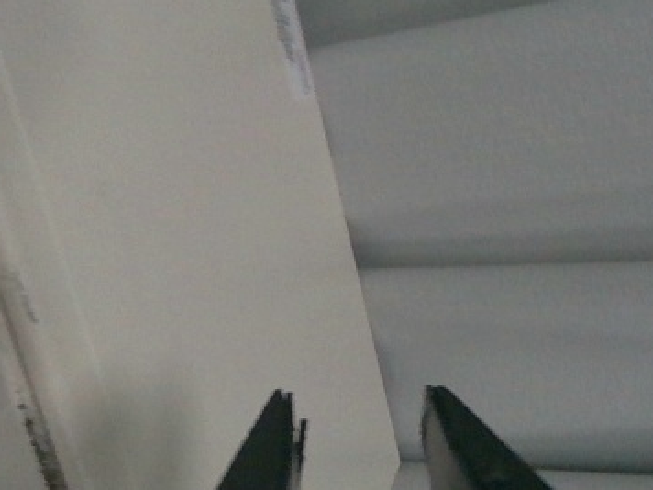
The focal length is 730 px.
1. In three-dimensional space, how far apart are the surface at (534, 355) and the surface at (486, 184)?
77 millimetres
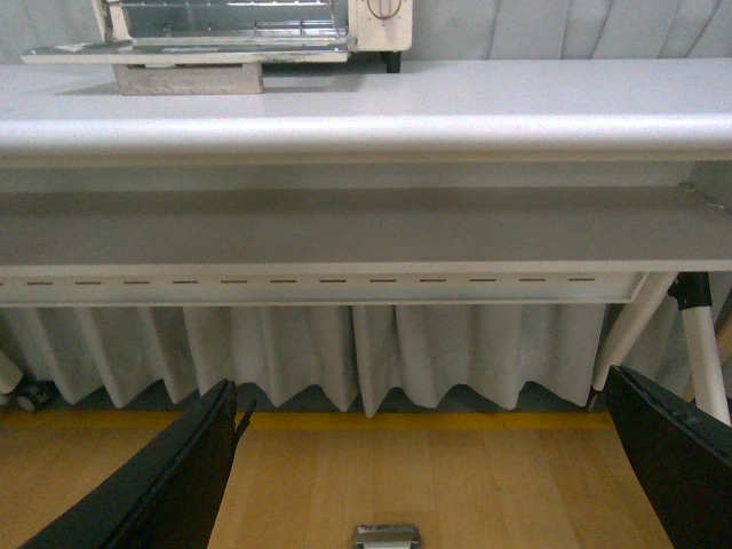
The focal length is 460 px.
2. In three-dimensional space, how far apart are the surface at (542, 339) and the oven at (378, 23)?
668 millimetres
